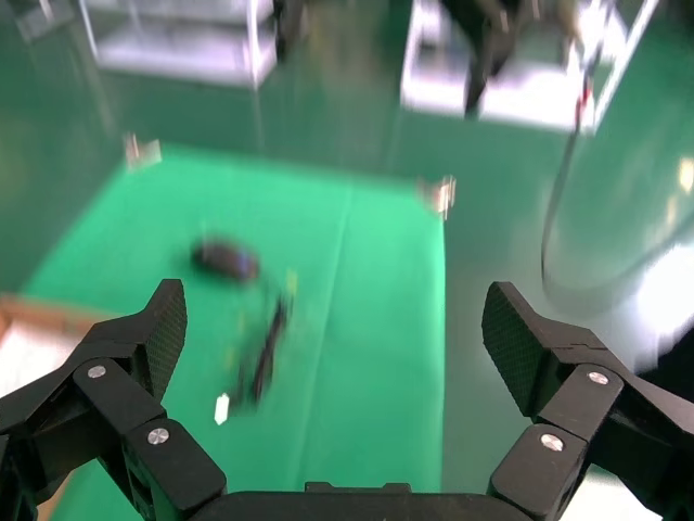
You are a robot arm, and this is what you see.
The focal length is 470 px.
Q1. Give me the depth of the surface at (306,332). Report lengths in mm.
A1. 529 mm

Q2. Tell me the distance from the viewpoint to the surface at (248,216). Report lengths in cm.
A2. 64.7 cm

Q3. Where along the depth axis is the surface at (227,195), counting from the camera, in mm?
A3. 673 mm

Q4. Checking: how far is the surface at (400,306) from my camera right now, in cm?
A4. 57.5 cm

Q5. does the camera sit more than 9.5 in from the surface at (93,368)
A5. no

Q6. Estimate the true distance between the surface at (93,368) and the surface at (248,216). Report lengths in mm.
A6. 558 mm

